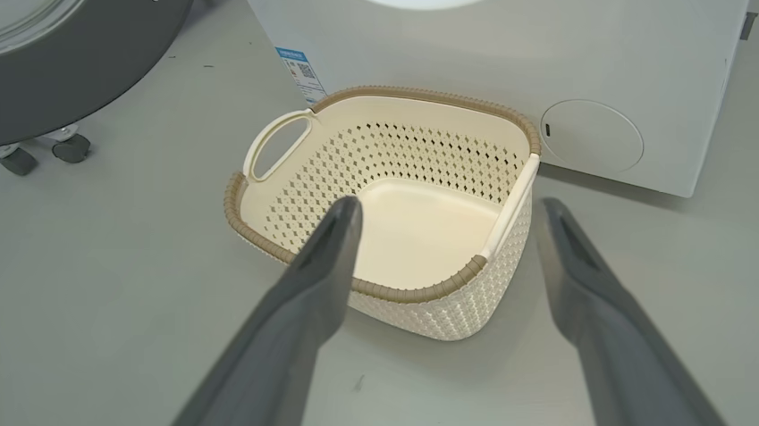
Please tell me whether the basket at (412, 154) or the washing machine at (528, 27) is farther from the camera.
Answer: the basket
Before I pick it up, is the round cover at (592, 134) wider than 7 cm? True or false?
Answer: true
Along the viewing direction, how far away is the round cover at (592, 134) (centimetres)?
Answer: 43.4 cm
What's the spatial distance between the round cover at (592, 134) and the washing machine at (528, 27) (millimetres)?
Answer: 128 mm
